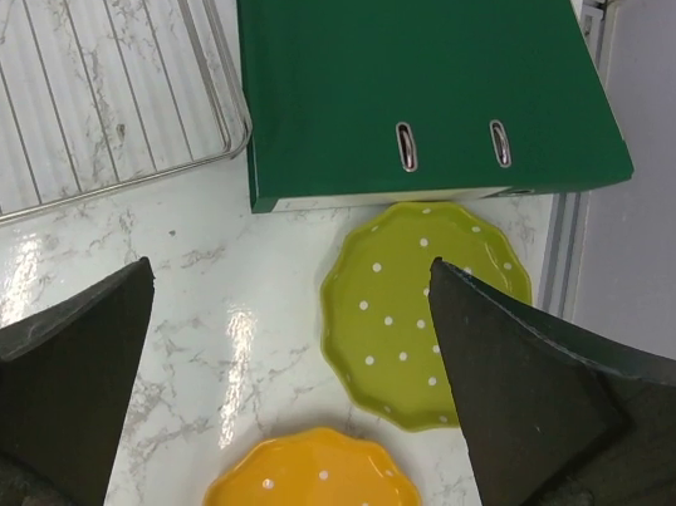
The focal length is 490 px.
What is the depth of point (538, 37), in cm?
44.1
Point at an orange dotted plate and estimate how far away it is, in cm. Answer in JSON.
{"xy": [318, 467], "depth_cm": 40.3}
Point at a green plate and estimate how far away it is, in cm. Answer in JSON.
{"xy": [380, 342], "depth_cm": 42.3}
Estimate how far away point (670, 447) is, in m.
0.056
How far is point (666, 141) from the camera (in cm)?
44.7
